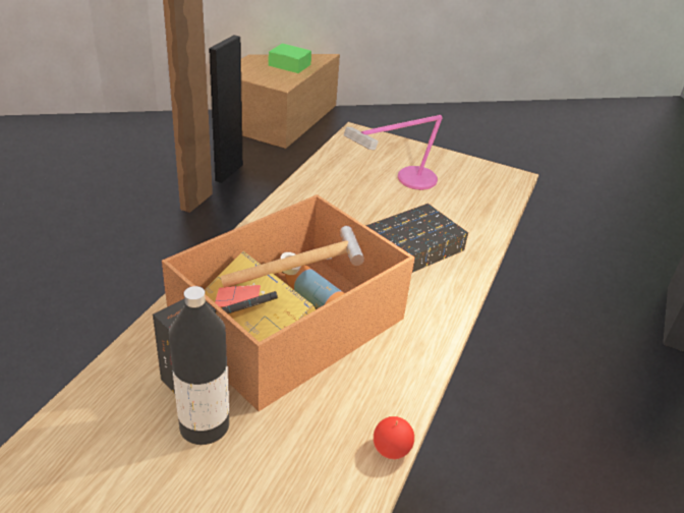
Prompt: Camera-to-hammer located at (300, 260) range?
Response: 1.37m

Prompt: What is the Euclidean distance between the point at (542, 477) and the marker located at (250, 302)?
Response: 1.39m

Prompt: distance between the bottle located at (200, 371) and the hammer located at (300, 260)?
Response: 0.37m

